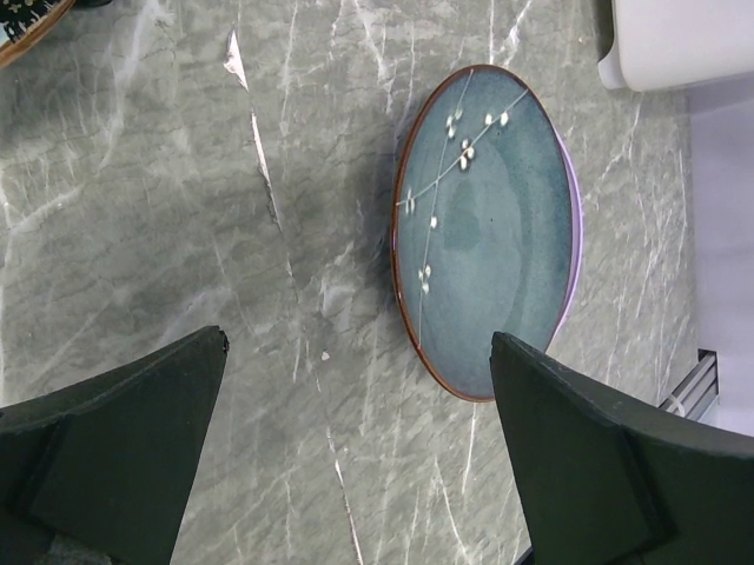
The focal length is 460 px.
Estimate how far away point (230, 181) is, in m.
0.23
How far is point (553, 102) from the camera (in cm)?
39.2
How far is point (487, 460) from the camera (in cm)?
37.0
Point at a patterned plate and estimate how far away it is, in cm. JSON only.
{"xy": [483, 228], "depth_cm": 31.6}
